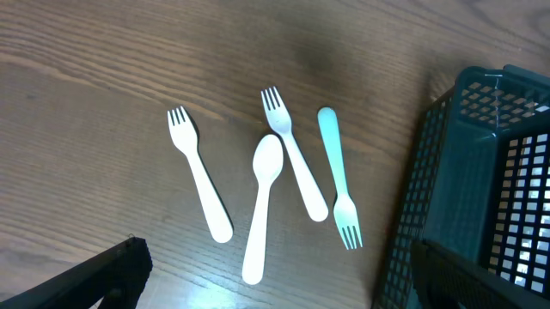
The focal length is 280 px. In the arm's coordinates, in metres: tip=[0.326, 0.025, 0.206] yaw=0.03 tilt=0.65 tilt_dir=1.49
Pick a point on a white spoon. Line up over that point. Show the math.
White spoon: pixel (268, 155)
Going straight down, the gripper lands at: (259, 222)
Gap right in the image ~ 0.008 m
Gap up in the image ~ 0.073 m
Image right, in the arm's axes = (cos(yaw), sin(yaw)) = (cos(0.03), sin(0.03)) = (1.000, 0.030)
Image up, in the arm's axes = (-sin(yaw), cos(yaw)) = (-0.030, 1.000)
Move = gap right * image right + gap up * image up = 0.008 * (1.000, 0.030) + 0.073 * (-0.030, 1.000) = (0.006, 0.073) m
Target = tip + move = (0.326, 0.025) + (0.006, 0.073) = (0.332, 0.098) m
Length of the move = sqrt(0.006**2 + 0.073**2) = 0.073 m
Lined up already (within 0.02 m)? 0.073 >= 0.02, so no
